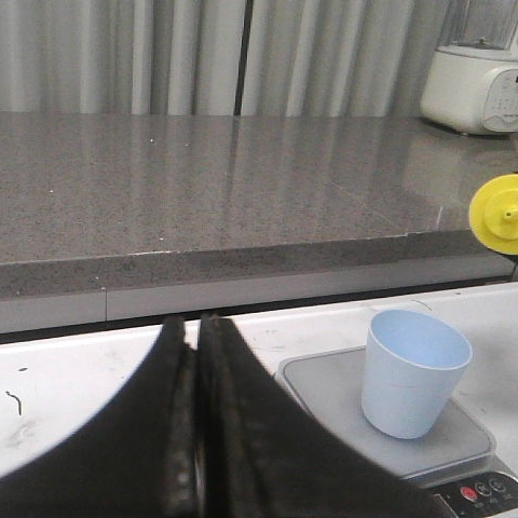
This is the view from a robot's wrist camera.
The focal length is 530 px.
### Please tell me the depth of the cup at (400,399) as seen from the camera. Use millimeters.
Approximately 406 mm.

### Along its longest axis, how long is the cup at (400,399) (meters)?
Approximately 0.100 m.

